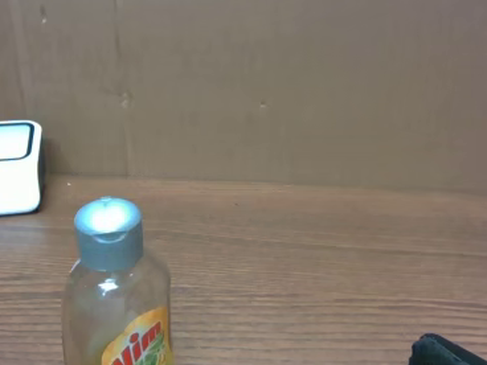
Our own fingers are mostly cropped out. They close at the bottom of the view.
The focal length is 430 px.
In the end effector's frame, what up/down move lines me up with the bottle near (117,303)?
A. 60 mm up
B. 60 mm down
B
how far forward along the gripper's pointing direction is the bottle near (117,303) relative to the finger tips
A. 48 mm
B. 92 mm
B
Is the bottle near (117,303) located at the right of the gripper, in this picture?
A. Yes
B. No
B
